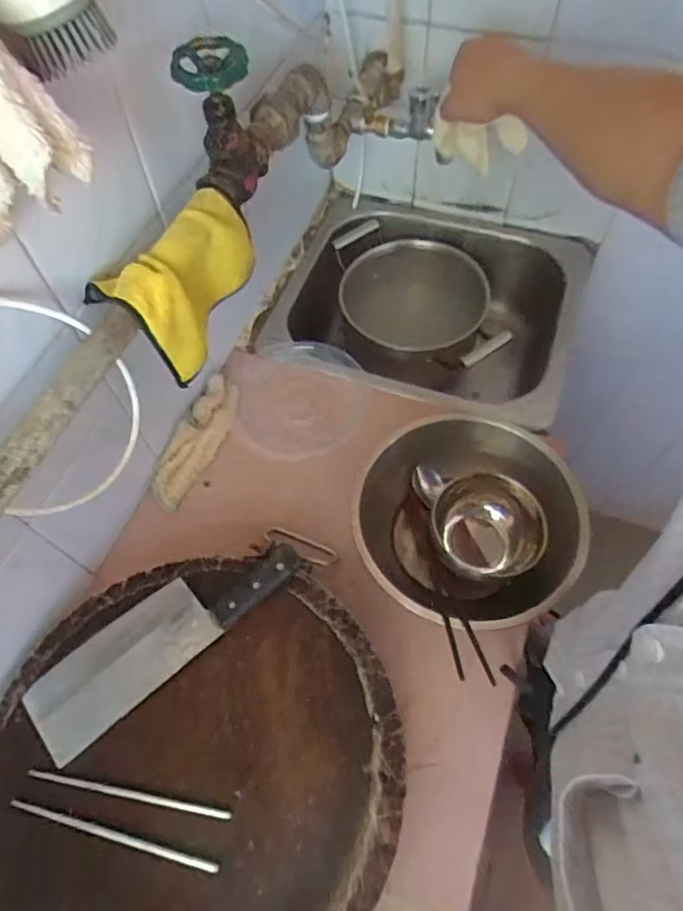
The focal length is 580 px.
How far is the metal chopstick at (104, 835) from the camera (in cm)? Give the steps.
Endpoints: (10, 801), (219, 870)
Physical span ≈ 18.3 cm
Apparent span = √((219 − 10)² + (870 − 801)²) = 220 px
Distance = focal length × physical span / apparent span = 580 × 18.3 / 220 = 48.2 cm
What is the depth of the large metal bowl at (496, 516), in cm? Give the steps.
Endpoints: (355, 522), (589, 522)
Physical span ≈ 24.8 cm
Apparent span = 589 − 355 = 234 px
Distance = focal length × physical span / apparent span = 580 × 24.8 / 234 = 61.5 cm
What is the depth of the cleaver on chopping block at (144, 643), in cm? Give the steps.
Endpoints: (43, 745), (284, 544)
Physical span ≈ 30.0 cm
Apparent span = √((284 − 43)² + (745 − 544)²) = 314 px
Distance = focal length × physical span / apparent span = 580 × 30.0 / 314 = 55.4 cm
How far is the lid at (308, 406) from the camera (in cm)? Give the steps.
Endpoints: (237, 407), (369, 407)
Physical span ≈ 16.8 cm
Apparent span = 369 − 237 = 132 px
Distance = focal length × physical span / apparent span = 580 × 16.8 / 132 = 73.8 cm
